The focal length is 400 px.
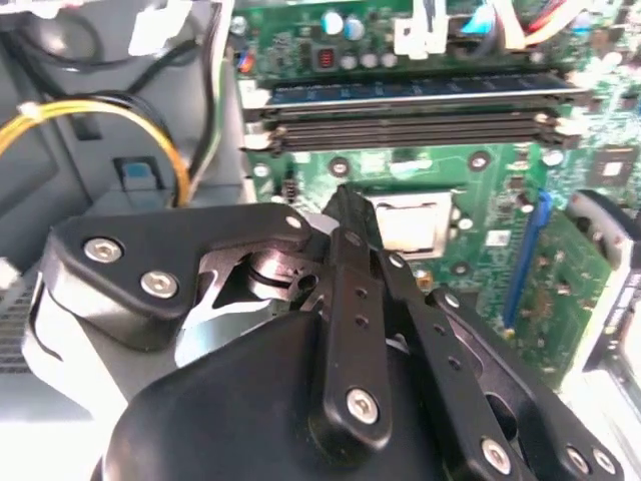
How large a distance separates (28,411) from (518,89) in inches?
8.36

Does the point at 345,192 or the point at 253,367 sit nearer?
the point at 253,367

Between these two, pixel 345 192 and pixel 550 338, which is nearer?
pixel 345 192

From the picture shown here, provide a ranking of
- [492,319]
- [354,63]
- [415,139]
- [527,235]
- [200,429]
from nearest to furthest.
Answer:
[200,429] < [354,63] < [415,139] < [527,235] < [492,319]

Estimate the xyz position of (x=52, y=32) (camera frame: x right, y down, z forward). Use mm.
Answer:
(-133, -102, 195)

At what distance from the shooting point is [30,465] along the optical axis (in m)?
0.131

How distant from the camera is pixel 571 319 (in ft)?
0.639

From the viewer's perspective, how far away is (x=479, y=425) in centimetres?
7.3

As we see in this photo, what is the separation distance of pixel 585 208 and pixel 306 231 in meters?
0.149

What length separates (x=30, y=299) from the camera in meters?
0.166

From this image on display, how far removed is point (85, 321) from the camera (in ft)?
0.230

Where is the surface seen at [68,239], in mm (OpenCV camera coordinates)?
(-45, 0, 70)

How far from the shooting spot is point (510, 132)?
19.8cm

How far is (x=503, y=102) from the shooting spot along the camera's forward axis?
7.44 inches

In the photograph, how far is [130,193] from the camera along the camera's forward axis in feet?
0.790

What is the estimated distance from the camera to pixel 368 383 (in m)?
0.070

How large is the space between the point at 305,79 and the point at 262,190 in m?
0.068

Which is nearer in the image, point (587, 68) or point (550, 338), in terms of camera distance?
point (587, 68)

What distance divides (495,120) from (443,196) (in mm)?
47

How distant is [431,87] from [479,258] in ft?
0.401

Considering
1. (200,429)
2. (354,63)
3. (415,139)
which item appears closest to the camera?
(200,429)

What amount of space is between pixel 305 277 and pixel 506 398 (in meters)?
0.062

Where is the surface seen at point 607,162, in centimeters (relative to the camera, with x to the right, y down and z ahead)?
(15.4, -4.0, 21.0)
